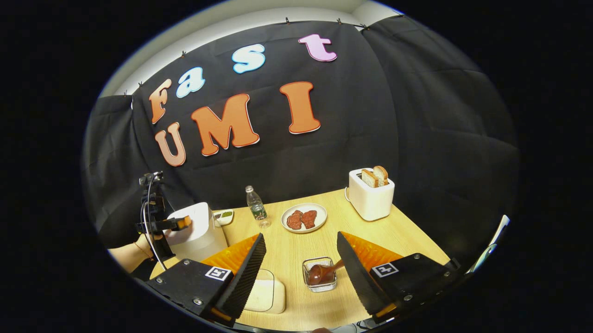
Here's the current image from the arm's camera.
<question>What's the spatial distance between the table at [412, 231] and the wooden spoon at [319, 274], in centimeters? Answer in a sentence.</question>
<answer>The estimated distance from the wooden spoon at [319, 274] to the table at [412, 231] is 34.9 cm.</answer>
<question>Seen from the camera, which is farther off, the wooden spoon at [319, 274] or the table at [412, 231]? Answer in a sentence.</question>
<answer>Between the wooden spoon at [319, 274] and the table at [412, 231], the one lying at greater depth is the table.</answer>
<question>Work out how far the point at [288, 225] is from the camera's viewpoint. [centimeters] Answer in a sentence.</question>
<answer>From the viewpoint of this photo, the point at [288, 225] is 55.7 cm away.</answer>
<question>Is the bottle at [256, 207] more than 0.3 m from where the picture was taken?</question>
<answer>yes</answer>
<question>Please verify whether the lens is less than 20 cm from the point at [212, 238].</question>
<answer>no</answer>
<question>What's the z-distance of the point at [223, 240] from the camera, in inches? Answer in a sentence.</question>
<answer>The range from the camera to the point at [223, 240] is 17.3 in.</answer>
